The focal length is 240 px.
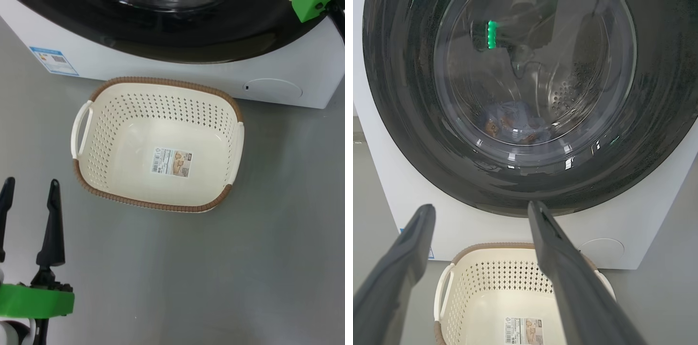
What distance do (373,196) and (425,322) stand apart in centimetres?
48.8

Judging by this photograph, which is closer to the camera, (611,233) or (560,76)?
(560,76)

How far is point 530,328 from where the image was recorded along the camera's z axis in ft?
1.552

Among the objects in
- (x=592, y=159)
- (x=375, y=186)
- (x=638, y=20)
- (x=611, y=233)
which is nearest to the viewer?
(x=638, y=20)

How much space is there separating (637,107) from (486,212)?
31.9 cm

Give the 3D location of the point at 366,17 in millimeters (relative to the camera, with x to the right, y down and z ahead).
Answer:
(-190, -188, 246)

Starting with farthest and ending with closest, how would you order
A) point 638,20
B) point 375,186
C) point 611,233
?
point 375,186 → point 611,233 → point 638,20

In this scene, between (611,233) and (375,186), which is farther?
(375,186)

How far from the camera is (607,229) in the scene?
1.682 ft

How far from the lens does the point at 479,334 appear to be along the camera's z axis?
45.5 cm

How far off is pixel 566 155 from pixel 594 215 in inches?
5.74

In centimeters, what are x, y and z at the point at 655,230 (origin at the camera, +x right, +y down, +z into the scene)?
(26.1, 11.8, 51.7)

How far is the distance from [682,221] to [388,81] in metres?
0.847

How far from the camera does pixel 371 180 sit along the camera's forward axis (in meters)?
0.807

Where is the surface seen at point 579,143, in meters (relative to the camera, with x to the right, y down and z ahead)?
(0.090, -0.049, 0.415)

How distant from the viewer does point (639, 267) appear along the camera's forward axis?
615mm

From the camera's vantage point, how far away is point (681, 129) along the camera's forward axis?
34.8 cm

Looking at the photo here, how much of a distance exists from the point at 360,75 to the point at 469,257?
1.263 feet

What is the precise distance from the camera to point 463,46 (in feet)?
1.091

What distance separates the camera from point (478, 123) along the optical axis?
0.402m

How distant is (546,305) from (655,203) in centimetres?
30.2

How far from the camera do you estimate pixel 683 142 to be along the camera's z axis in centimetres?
40.6
